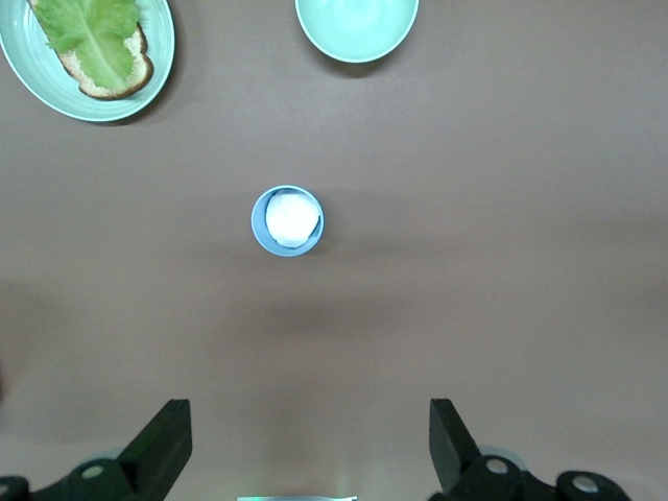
By how much should the gripper move forward to bring its tips level with the grey-blue cup? Roughly is fine. Answer in a sentence.
=> The grey-blue cup lies ahead of the gripper tips, along the gripper axis, by 35 cm.
Shift needed to aim at the grey-blue cup, excluding any forward motion? Roughly is fine. Answer in a sentence.
=> In the wrist camera view, aligning the jaws with the grey-blue cup takes a move of 6 cm left and 4 cm up.
